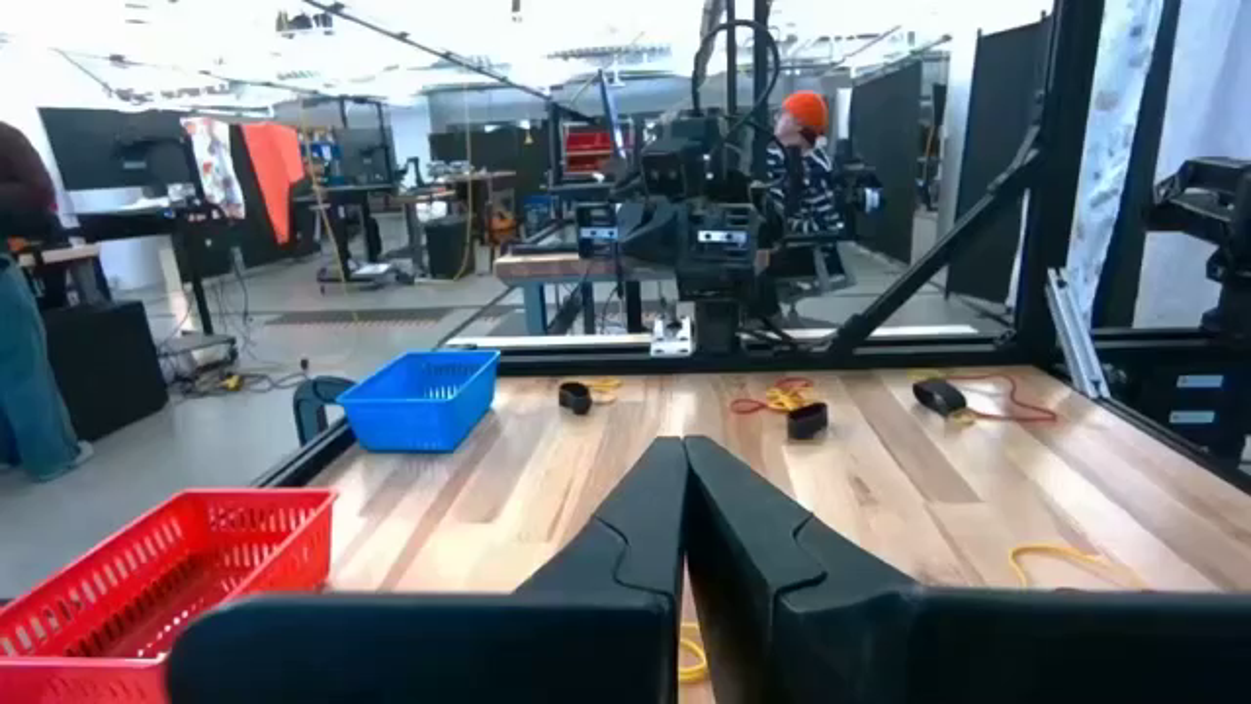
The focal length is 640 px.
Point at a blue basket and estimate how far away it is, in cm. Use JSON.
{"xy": [419, 403], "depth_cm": 56.0}
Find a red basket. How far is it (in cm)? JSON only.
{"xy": [219, 546], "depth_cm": 41.6}
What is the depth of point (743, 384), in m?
0.718
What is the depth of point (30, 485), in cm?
251.7
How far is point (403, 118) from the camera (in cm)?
472.0
